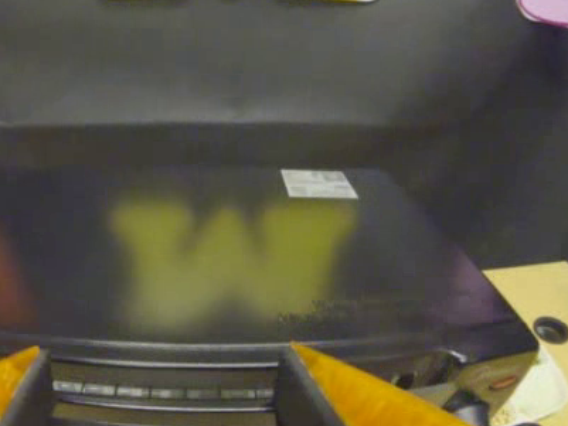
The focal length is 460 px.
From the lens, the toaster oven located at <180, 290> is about 19.3 cm away.
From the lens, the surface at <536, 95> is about 58.6 cm away.
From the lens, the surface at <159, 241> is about 23.2 cm away.
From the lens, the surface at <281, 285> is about 20.5 cm away.
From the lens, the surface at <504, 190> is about 64.9 cm away.
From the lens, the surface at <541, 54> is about 55.4 cm away.
